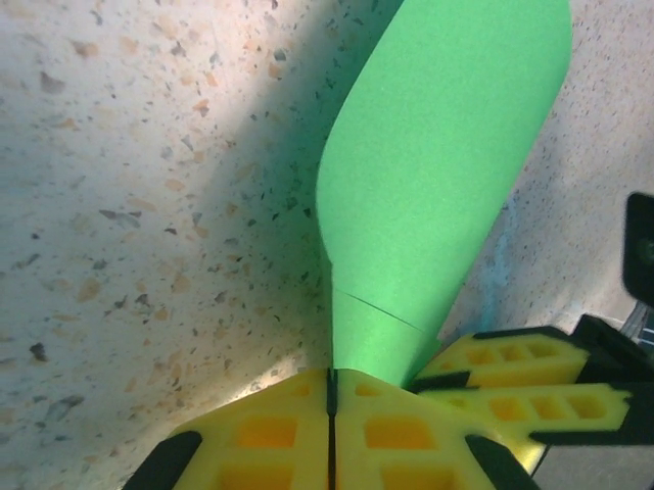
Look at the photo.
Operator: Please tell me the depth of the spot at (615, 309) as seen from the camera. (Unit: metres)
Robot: Depth: 0.406 metres.
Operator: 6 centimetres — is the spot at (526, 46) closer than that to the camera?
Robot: no
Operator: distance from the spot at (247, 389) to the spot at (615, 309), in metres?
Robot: Straight line: 0.444 metres.
